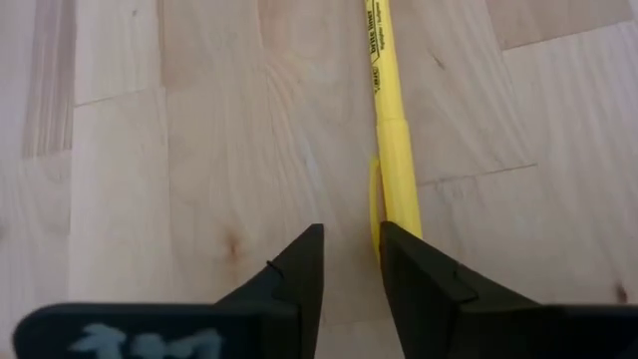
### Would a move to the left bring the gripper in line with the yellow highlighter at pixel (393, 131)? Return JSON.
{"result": false}

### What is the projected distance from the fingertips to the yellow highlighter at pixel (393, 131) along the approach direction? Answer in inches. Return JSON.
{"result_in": 0.7}

